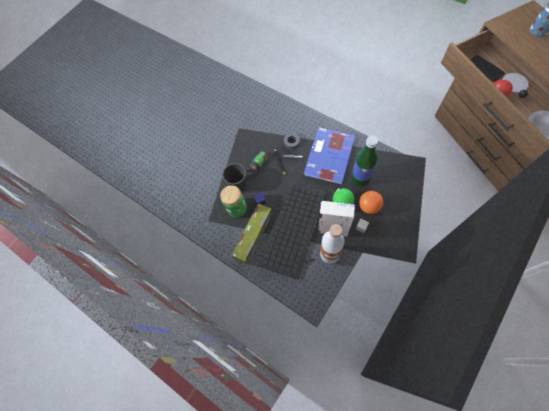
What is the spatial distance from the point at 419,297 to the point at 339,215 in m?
0.597

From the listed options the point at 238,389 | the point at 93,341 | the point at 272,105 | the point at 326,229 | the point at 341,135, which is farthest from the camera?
the point at 93,341

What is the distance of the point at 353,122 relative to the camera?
2.077 meters

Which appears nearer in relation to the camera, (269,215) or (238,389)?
(238,389)

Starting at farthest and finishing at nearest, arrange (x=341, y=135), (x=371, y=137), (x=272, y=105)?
(x=272, y=105), (x=341, y=135), (x=371, y=137)

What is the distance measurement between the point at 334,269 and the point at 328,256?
3.30 inches

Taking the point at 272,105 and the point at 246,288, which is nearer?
the point at 272,105

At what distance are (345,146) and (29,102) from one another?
4.149ft

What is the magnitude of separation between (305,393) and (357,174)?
102.1 centimetres

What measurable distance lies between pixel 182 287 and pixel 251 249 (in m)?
0.830

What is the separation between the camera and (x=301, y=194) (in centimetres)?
117.2

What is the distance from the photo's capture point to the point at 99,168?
129.4 cm

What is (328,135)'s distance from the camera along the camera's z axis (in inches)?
49.51

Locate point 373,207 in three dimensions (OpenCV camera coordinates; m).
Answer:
(0.302, 0.007, 1.094)

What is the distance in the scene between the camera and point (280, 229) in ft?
3.710

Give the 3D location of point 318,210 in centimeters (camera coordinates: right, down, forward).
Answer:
(14.2, 1.5, 115.0)

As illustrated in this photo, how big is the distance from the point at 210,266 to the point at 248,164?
75.7cm

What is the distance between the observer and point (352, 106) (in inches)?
83.54

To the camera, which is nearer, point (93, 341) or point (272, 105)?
point (272, 105)

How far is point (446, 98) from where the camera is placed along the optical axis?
6.162ft

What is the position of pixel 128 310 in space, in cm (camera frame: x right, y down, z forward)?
(-26.7, 19.2, 65.5)

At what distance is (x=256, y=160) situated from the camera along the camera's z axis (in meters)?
1.217

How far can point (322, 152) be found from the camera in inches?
48.52
